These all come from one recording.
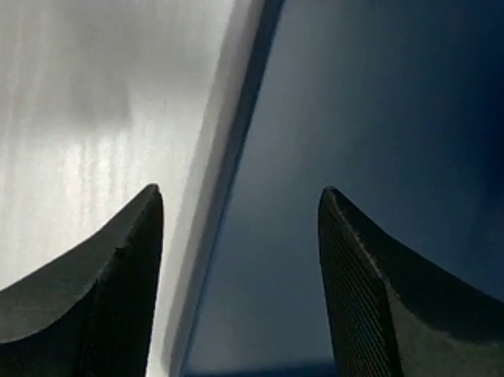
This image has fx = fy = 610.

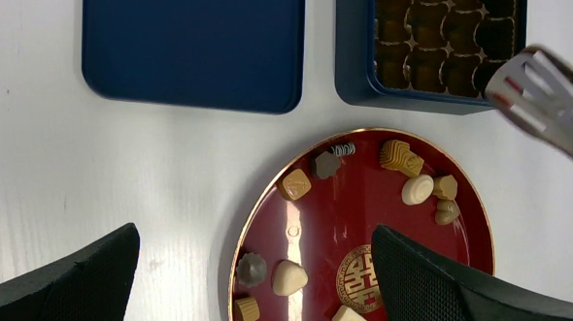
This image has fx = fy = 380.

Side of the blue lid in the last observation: left.
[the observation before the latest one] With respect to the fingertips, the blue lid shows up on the right side of the frame.
